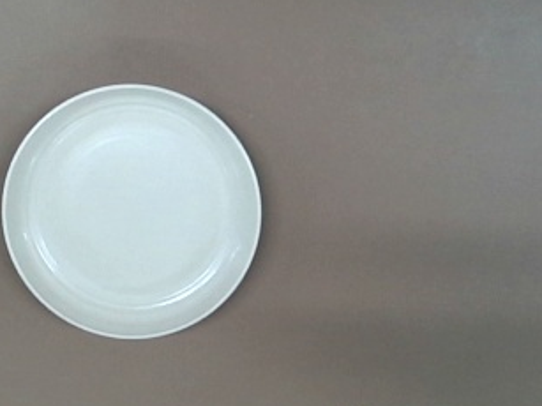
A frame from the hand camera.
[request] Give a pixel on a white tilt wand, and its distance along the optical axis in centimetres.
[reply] white tilt wand not visible
